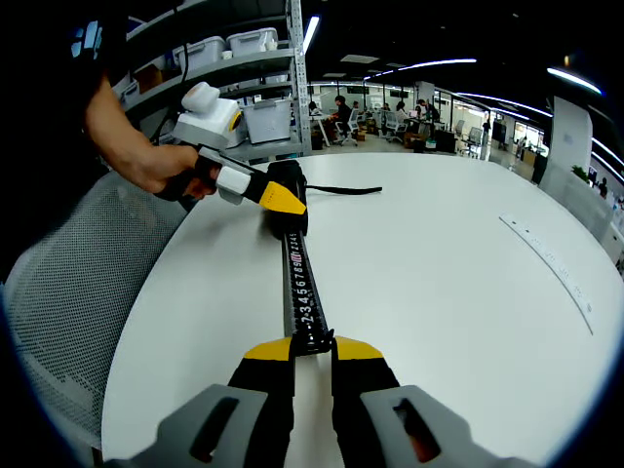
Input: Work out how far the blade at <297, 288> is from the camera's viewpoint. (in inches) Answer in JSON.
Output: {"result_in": 6.1}
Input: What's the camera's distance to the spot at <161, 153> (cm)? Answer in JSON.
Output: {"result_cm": 17.3}
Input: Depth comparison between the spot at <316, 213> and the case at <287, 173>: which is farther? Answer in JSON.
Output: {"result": "spot at <316, 213>"}
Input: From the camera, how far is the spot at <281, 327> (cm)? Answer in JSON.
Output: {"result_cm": 15.5}
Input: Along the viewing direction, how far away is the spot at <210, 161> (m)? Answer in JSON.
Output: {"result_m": 0.197}
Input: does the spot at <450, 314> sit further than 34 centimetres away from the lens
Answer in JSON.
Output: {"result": false}
